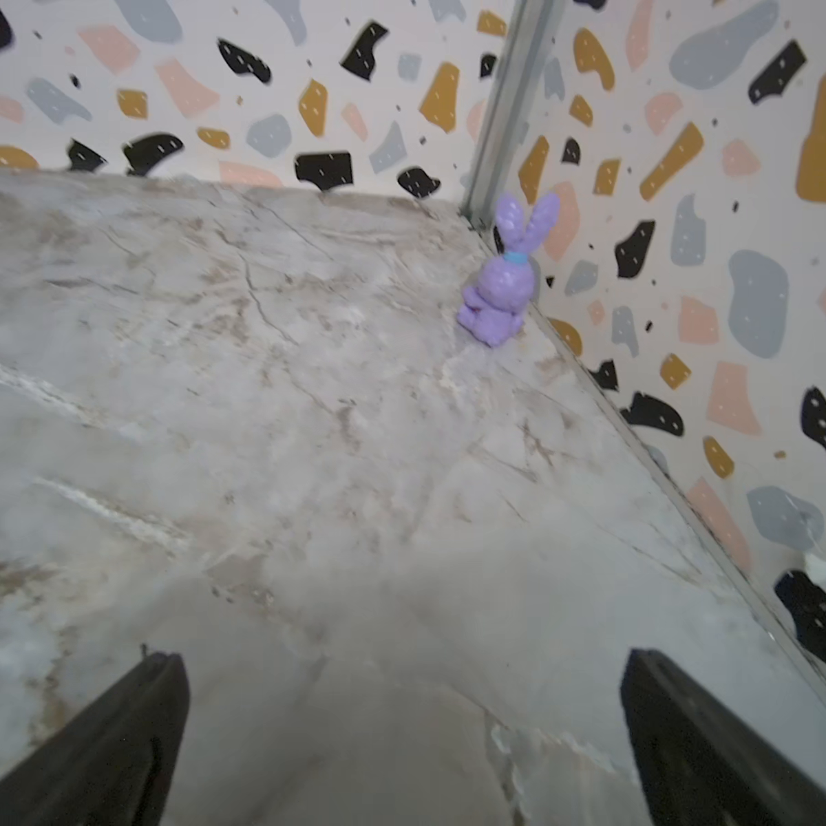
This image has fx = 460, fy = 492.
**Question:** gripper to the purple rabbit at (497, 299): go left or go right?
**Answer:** right

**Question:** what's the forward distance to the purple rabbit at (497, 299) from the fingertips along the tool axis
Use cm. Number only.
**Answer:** 22.9

